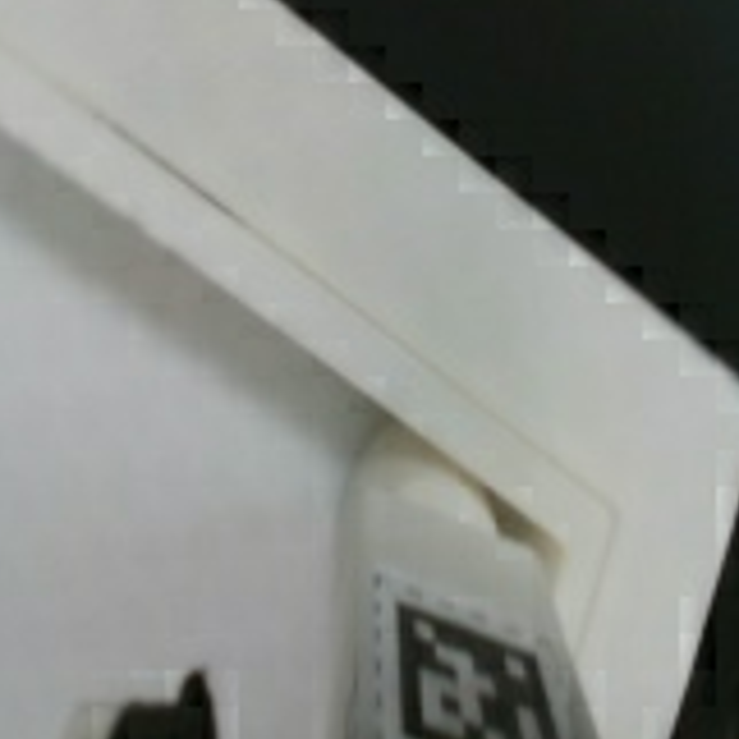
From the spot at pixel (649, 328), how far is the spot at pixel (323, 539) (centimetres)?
7.0 centimetres
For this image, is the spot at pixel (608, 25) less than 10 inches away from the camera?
yep
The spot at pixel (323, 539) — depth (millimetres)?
153 millimetres
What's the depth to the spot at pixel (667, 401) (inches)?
4.9 inches
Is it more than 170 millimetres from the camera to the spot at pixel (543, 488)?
nope
